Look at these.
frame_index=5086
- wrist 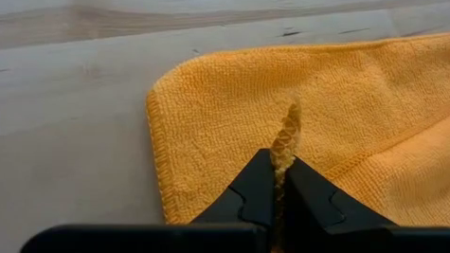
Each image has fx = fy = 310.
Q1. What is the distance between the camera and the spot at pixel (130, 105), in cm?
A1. 15.7

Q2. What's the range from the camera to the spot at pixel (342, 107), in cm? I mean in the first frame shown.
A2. 17.3

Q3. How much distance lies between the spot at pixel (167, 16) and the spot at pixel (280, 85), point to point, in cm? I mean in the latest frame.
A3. 7.6

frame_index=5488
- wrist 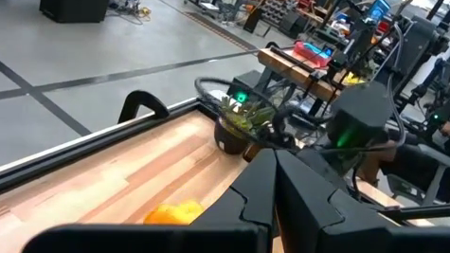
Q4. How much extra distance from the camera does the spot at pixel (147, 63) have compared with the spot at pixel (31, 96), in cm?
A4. 110.0

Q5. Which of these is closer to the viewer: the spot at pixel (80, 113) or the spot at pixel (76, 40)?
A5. spot at pixel (80, 113)

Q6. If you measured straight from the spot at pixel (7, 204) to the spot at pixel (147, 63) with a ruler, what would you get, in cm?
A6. 283.6

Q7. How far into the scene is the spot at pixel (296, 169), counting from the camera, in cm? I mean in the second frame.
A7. 8.6

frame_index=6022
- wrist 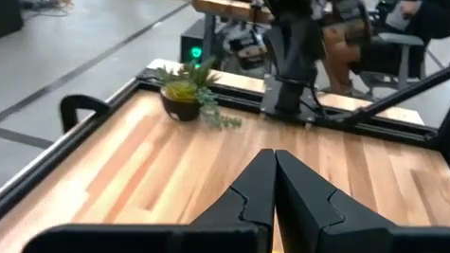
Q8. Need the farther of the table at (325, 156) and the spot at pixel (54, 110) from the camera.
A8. spot at pixel (54, 110)

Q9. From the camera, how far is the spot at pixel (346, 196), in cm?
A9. 6.9

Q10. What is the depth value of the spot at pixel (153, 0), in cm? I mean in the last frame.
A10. 457.1

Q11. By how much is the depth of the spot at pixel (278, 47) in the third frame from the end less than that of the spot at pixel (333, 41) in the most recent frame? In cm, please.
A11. 24.2

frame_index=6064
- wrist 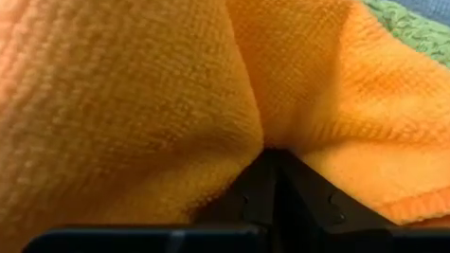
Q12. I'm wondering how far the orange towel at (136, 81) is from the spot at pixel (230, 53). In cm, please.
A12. 2.6

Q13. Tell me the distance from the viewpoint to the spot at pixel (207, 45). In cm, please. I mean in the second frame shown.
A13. 439.3

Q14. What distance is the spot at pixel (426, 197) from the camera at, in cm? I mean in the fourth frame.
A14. 8.8

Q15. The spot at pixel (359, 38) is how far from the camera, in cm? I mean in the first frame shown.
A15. 20.0

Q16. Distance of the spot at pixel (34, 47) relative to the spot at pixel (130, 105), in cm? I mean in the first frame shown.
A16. 5.5

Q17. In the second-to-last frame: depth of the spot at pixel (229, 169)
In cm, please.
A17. 55.9

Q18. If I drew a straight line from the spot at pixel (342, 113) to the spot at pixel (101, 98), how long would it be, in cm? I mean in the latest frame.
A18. 7.1

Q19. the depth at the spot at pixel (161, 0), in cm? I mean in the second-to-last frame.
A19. 461.8

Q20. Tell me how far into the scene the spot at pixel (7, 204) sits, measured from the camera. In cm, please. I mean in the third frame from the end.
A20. 39.9

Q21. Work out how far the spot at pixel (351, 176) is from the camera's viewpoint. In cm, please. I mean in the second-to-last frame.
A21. 56.8

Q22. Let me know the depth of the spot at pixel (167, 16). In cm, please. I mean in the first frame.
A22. 17.7

